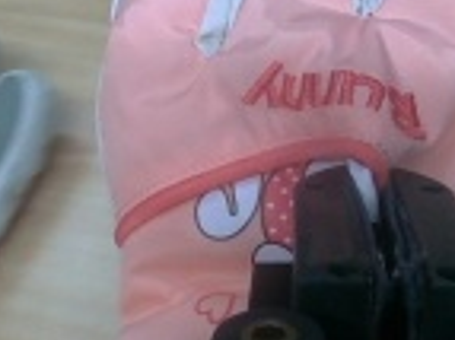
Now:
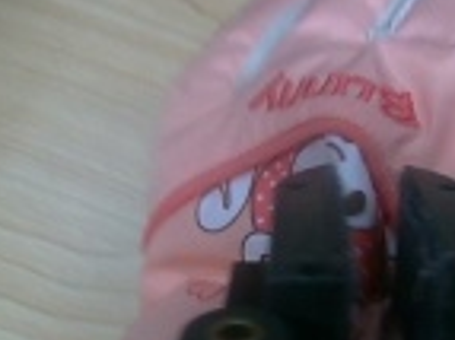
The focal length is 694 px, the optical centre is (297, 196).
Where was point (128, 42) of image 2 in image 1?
out of view
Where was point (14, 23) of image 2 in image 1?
out of view
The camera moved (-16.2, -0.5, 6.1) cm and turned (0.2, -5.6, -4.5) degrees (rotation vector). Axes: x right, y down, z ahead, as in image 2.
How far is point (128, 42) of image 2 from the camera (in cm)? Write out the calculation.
In image 1: out of view, so can't triangulate
Depth ≈ 22.8 cm
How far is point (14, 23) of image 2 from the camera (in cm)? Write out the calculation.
In image 1: out of view, so can't triangulate
Depth ≈ 23.4 cm
